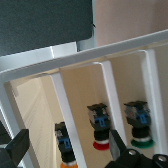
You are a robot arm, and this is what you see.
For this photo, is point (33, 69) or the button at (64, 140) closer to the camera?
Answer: I'd say point (33, 69).
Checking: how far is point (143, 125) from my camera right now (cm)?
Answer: It's about 23.1 centimetres away.
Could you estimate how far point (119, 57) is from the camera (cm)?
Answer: 22.8 centimetres.
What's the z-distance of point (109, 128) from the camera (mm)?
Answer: Around 240 millimetres.
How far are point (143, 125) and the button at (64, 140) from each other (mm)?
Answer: My estimate is 134 millimetres.
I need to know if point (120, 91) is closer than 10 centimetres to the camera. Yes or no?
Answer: no
